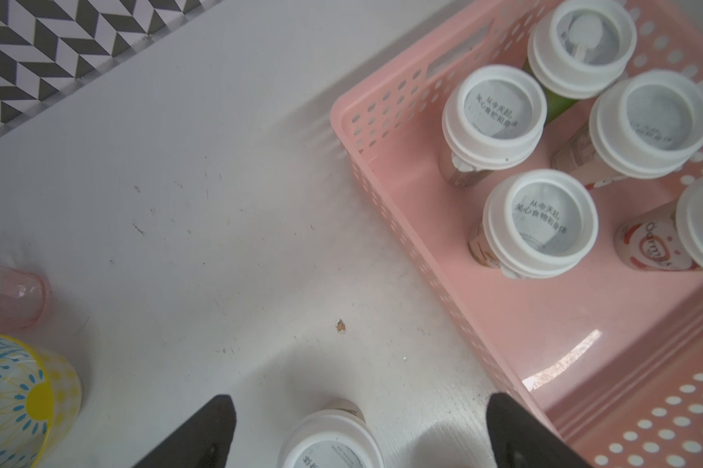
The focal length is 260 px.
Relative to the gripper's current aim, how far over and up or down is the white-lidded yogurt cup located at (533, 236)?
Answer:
13.2 centimetres to the right, 1.2 centimetres up
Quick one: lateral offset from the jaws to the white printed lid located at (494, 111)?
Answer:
11.5 centimetres to the right
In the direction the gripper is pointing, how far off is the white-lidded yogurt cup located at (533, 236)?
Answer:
10.5 centimetres
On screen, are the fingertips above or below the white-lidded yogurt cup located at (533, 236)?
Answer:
below
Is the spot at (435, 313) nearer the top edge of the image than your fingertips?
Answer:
yes
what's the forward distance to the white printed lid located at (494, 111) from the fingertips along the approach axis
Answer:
16.2 centimetres
